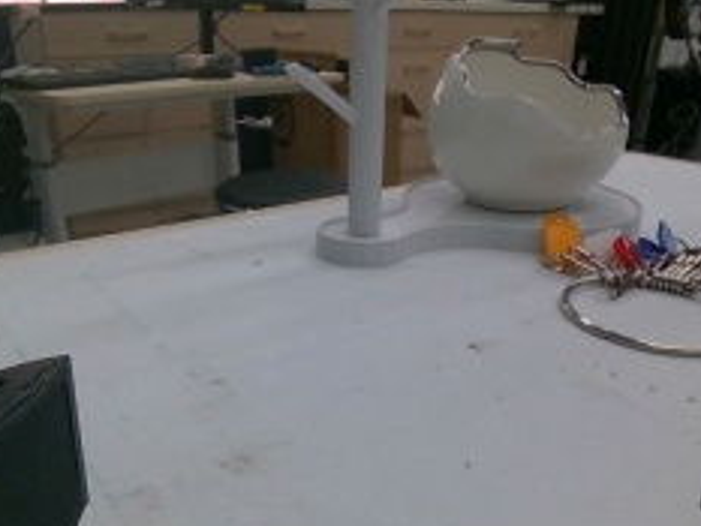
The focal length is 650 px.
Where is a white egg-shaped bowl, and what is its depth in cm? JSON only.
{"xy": [528, 127], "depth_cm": 39.5}
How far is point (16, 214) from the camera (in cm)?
227.4
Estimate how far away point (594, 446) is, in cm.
21.9
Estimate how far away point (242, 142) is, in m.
2.18
